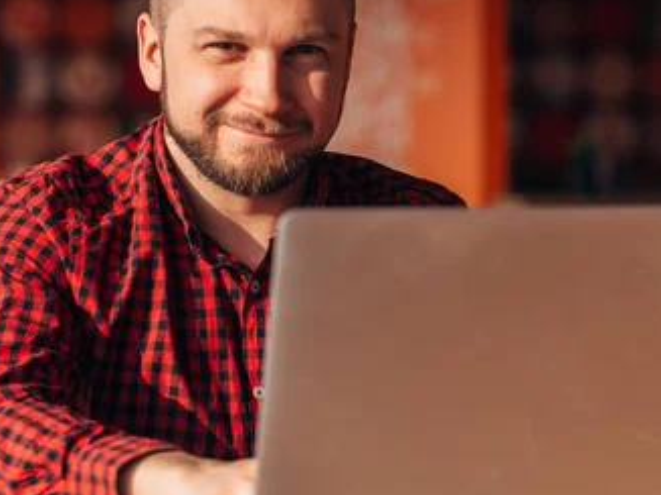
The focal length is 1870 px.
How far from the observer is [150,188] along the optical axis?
216cm

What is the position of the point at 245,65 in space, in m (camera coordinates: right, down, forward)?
(-0.09, -0.19, 2.00)

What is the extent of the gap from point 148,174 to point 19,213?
16cm

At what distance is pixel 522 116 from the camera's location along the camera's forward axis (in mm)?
16096

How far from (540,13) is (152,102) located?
357 centimetres

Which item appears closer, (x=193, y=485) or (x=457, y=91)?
(x=193, y=485)

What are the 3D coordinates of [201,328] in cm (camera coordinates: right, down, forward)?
(-15, 9, 213)

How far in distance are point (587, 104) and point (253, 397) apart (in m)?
14.3

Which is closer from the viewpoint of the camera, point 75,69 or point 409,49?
point 409,49

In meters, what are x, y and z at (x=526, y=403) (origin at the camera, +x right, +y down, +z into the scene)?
(0.15, 0.12, 1.45)

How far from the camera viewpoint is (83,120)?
17.0 m

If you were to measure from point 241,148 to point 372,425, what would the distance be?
688 mm

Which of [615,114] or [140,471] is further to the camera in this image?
[615,114]

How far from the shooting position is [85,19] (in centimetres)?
1681

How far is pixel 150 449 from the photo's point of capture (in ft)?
5.75

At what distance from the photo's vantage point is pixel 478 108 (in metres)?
8.60

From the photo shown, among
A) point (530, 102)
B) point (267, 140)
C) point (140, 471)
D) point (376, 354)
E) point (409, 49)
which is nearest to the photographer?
point (376, 354)

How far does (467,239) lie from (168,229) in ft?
2.69

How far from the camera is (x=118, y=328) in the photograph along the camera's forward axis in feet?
6.91

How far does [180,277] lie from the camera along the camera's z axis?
2146 mm

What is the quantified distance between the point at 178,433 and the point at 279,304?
0.75 metres

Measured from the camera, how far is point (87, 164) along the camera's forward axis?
2245 millimetres

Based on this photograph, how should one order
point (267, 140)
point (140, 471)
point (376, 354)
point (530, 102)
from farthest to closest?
point (530, 102)
point (267, 140)
point (140, 471)
point (376, 354)
